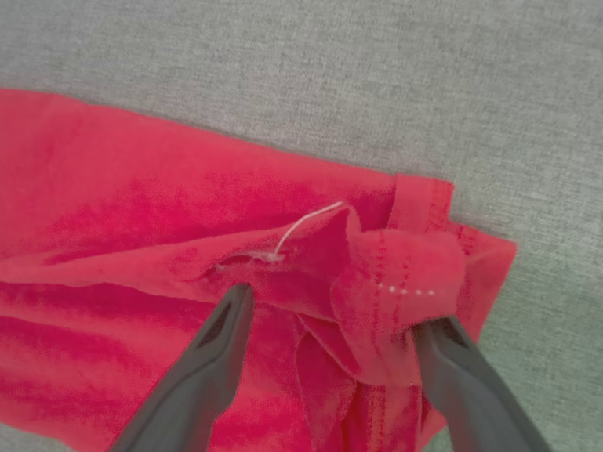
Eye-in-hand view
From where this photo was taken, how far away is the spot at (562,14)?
131 mm
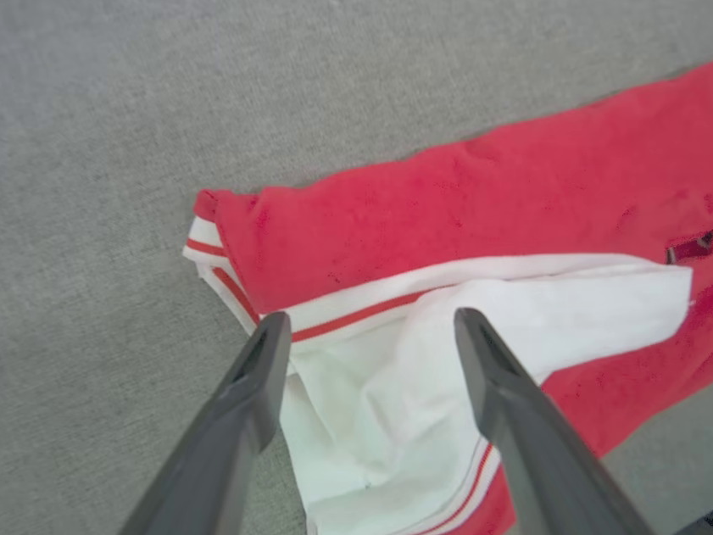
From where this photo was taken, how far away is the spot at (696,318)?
190 mm
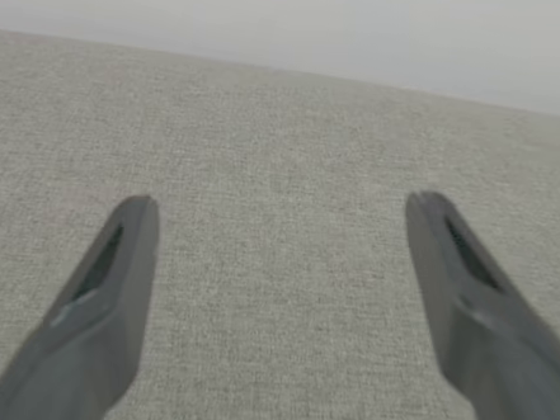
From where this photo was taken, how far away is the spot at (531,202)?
321 mm
